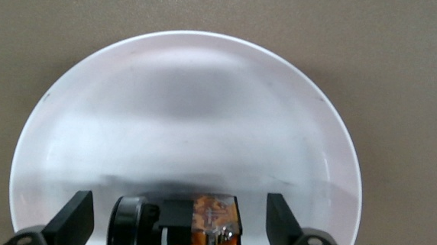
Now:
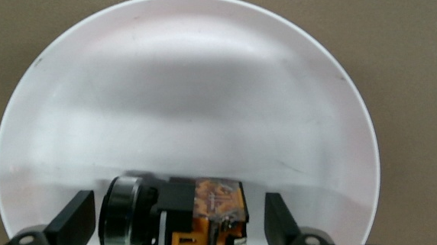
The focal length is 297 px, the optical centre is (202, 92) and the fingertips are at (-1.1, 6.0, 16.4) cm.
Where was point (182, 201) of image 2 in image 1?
[181, 217]
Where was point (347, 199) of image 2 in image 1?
[336, 201]
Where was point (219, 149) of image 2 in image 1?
[214, 165]
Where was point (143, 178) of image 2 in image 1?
[145, 197]
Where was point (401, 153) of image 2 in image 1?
[383, 162]
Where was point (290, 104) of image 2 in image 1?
[277, 123]
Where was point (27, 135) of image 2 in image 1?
[39, 154]
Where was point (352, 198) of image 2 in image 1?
[340, 200]
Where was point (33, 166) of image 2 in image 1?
[44, 179]
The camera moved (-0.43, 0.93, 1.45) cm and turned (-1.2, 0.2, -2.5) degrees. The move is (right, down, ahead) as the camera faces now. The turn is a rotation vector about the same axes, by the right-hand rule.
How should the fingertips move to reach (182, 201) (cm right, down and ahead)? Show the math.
Match in image 1: (181, 217)
Lens distortion: small
With the camera's turn undone = (181, 217) rotated by (1.2, -0.2, 2.5) degrees = (175, 209)
Parallax in y = 209 - 201 = 8 px, too small to triangulate
Depth by eye: about 12.9 cm
Right of the camera = (x - centre x) * depth / focal length = (182 - 202) * 12.9 / 297 = -0.9 cm
Down from the camera = (y - centre y) * depth / focal length = (201 - 92) * 12.9 / 297 = 4.7 cm
Offset = (right, down, depth) - fingertips = (-0.9, 4.7, 12.9) - (-1.1, 6.0, 16.4) = (0.2, -1.3, -3.5) cm
Between the fingers? maybe
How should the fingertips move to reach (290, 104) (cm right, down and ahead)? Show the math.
Match in image 1: (277, 123)
Lens distortion: small
With the camera's turn undone = (277, 123) rotated by (1.2, -0.2, 2.5) degrees = (274, 120)
Parallax in x = 274 - 290 = -16 px
Pixels from centre = 274 - 202 = 72 px
Depth = (focal length * move right - pixels from centre * move ahead) / parallax = (297 * (-0.43) - 72 * 1.45) / (-16) = (-127.71 - 104.4) / (-16) = -232.11 / (-16) = 14.5 cm
Right of the camera = (x - centre x) * depth / focal length = (290 - 202) * 14.5 / 297 = 4.3 cm
Down from the camera = (y - centre y) * depth / focal length = (104 - 92) * 14.5 / 297 = 0.6 cm
Offset = (right, down, depth) - fingertips = (4.3, 0.6, 14.5) - (-1.1, 6.0, 16.4) = (5.4, -5.4, -1.9) cm
Between the fingers? no
